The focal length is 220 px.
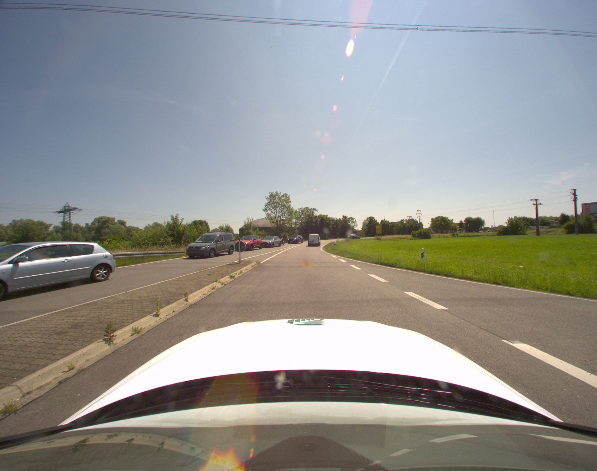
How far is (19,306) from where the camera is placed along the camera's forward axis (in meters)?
5.18

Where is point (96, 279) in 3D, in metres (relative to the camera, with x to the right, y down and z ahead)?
(-7.12, 1.53, 7.72)

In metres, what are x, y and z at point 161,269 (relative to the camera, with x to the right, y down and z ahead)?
(-6.80, 1.66, 10.72)

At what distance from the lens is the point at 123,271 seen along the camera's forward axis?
10.1 metres

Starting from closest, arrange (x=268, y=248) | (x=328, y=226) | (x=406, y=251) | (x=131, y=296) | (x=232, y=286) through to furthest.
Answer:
(x=131, y=296)
(x=232, y=286)
(x=406, y=251)
(x=268, y=248)
(x=328, y=226)

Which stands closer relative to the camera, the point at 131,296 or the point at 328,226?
the point at 131,296

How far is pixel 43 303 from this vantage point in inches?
208

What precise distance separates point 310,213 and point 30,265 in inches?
2174

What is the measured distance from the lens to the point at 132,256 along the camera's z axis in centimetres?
1315

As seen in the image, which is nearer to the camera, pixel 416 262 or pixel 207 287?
pixel 207 287

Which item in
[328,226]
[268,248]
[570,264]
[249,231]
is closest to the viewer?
[570,264]

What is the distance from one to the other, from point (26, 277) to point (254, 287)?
5.98 m

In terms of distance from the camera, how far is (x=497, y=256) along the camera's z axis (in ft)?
59.2

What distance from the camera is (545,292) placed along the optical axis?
6.11 meters

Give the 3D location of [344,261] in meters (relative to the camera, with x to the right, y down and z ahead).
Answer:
(2.56, 1.67, 13.73)

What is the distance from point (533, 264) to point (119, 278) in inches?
809

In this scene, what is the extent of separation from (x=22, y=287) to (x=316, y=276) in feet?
27.4

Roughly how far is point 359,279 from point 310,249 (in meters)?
17.2

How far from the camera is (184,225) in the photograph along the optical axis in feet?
96.7

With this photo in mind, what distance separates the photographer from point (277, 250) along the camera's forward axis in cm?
2338

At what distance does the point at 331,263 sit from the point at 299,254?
6947 mm

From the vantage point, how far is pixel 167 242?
26.3 metres

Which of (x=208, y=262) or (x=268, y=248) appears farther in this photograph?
(x=268, y=248)
